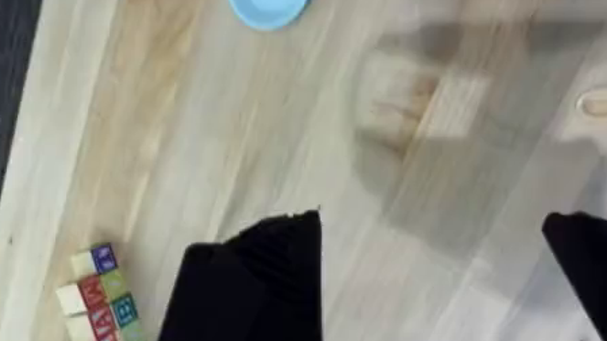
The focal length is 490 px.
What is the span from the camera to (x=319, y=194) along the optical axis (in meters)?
0.457

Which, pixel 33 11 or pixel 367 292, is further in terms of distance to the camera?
pixel 33 11

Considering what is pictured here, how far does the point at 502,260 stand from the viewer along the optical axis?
40.9cm

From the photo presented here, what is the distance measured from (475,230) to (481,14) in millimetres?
176

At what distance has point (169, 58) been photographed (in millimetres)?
489

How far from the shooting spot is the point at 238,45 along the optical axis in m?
0.463

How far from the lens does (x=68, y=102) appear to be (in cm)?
53.9

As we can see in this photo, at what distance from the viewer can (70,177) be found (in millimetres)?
555

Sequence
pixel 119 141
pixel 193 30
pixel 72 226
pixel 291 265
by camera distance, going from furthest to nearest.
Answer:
pixel 72 226, pixel 119 141, pixel 193 30, pixel 291 265

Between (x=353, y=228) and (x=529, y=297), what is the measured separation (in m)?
0.161

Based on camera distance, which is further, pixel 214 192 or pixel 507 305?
pixel 214 192

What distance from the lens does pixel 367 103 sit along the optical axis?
0.430 m

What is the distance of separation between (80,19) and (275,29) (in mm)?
216

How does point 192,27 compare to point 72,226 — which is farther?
point 72,226

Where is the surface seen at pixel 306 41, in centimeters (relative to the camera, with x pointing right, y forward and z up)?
(0.3, 44.0, 11.4)

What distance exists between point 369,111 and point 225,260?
299 millimetres

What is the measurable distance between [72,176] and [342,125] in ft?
1.034

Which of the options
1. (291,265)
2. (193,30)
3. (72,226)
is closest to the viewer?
(291,265)

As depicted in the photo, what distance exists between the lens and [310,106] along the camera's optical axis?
447mm

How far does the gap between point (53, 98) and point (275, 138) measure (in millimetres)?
261

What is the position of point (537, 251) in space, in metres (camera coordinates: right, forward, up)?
(0.194, 0.398, -0.067)

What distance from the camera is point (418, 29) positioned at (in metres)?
0.406

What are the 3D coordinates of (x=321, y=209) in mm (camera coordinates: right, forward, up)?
(17, 459, -36)
